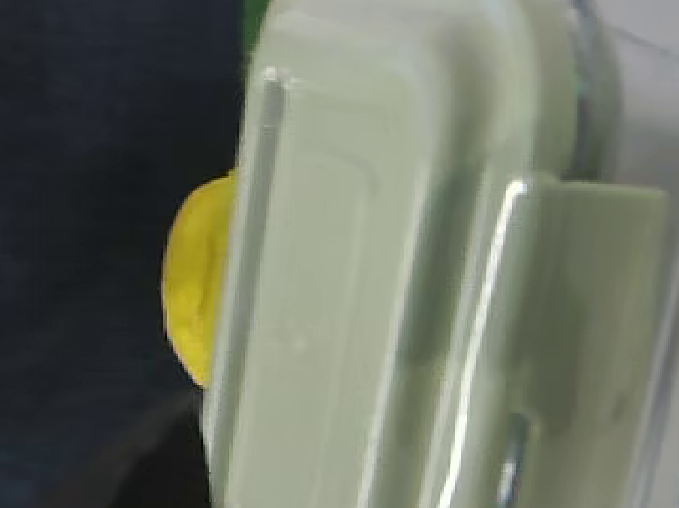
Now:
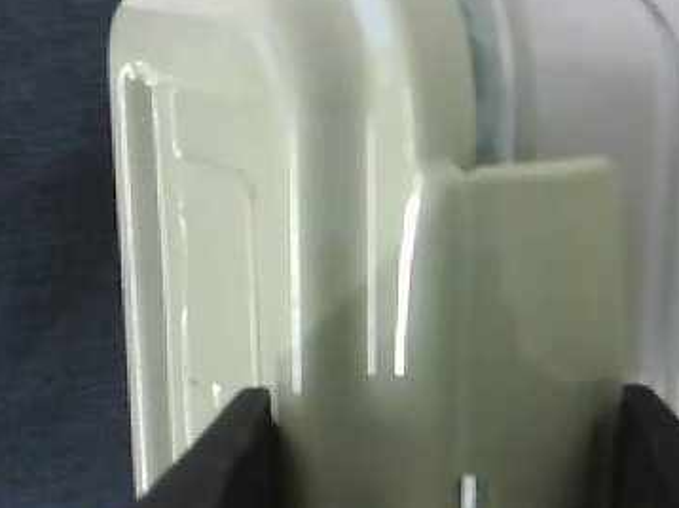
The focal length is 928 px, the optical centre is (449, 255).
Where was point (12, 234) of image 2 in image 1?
[42, 213]
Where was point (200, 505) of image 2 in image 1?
on the gripper
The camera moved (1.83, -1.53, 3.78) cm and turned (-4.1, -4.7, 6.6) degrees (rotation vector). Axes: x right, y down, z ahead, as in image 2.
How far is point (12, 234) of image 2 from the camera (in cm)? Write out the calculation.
Match in image 1: (42, 213)
Lens distortion: small
Without the rotation = (42, 213) rotated by (4.1, 4.7, -6.6) degrees = (122, 190)
Disparity in x = 122 − 12 = 110 px
Pixels from centre = 122 − 449 = -327 px
Depth = (focal length × move right − pixels from centre × move ahead) ÷ disparity = (928 × 1.83 − (-327) × 3.78) ÷ 110 = (1698.24 − (-1236.06)) ÷ 110 = 2934.3 ÷ 110 = 26.7 cm
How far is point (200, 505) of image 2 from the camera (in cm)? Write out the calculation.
Match in image 1: it moves with the camera, so can't triangulate
Estimated depth ≈ 8.9 cm
